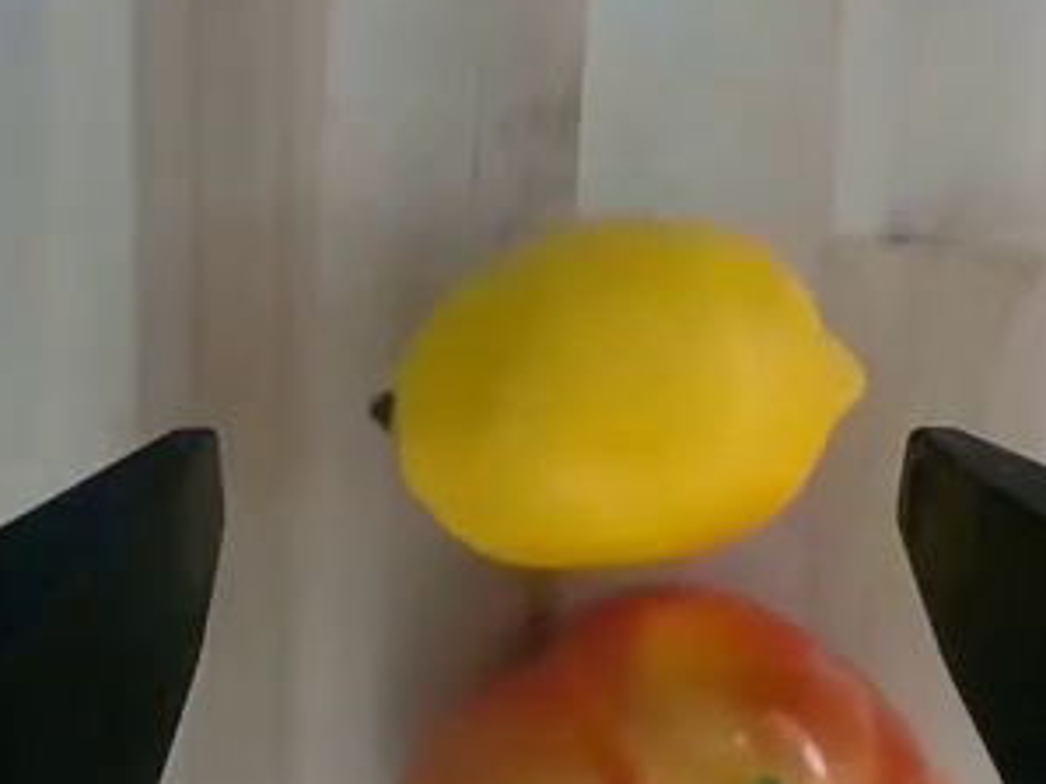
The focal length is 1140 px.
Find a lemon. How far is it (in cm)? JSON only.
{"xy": [617, 393], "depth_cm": 15.1}
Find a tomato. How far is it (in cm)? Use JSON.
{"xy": [676, 764], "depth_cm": 14.3}
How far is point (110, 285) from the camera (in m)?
0.188
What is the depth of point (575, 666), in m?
0.159
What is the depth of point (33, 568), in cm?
7.5
